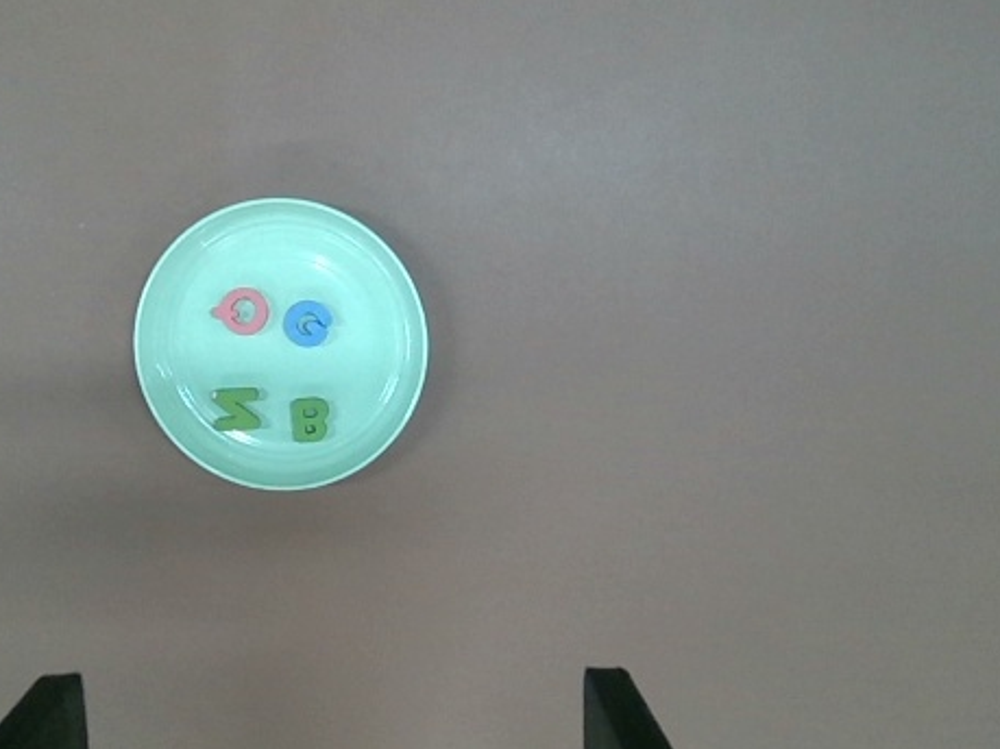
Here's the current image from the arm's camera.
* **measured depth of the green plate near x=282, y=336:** 58.8cm
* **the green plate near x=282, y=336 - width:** 19.7cm
